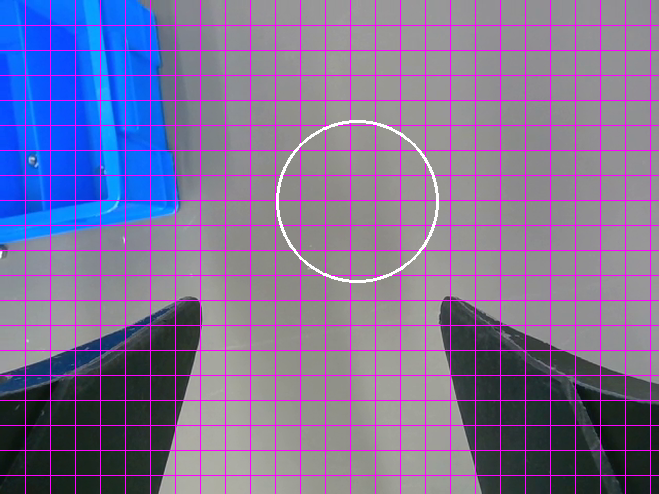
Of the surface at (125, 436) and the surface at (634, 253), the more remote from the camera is the surface at (634, 253).
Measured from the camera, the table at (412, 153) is 12.7 in away.
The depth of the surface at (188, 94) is 14.3 in.
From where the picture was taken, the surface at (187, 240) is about 14.4 in away.
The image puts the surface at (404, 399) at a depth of 12.9 in.
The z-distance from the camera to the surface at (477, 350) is 4.4 in.
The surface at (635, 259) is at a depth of 11.5 in.
